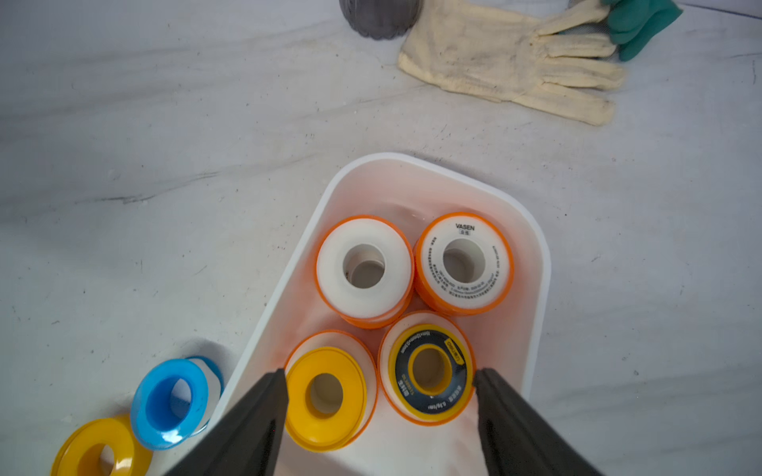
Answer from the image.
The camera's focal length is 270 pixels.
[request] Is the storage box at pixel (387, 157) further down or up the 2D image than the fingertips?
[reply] up
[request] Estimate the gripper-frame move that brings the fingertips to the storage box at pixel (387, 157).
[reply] right by 0.7cm; up by 4.4cm; forward by 14.8cm
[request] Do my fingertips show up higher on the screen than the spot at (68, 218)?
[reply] nope
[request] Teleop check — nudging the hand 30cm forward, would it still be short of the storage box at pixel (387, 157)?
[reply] nope
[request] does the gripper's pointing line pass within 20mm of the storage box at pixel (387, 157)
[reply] nope
